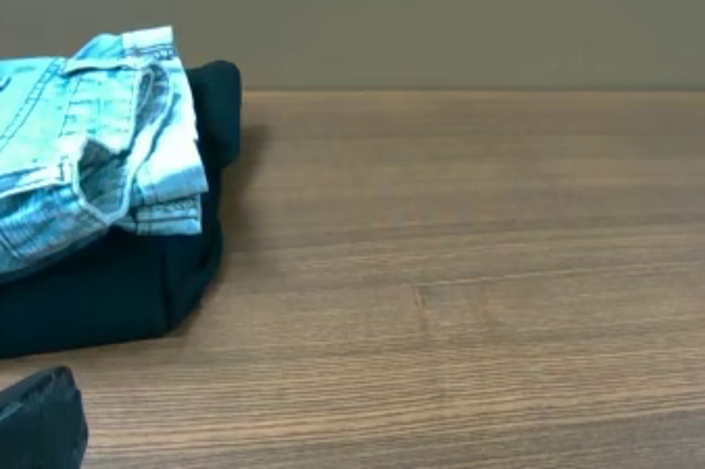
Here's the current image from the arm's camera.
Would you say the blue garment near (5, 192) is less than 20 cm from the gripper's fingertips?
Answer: Nope.
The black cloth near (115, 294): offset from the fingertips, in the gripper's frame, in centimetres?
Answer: The hand-frame displacement from the fingertips to the black cloth near (115, 294) is 14.4 cm left, 12.8 cm down and 19.2 cm forward.
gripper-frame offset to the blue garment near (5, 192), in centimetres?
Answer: The hand-frame displacement from the fingertips to the blue garment near (5, 192) is 16.8 cm left, 6.0 cm down and 17.1 cm forward.
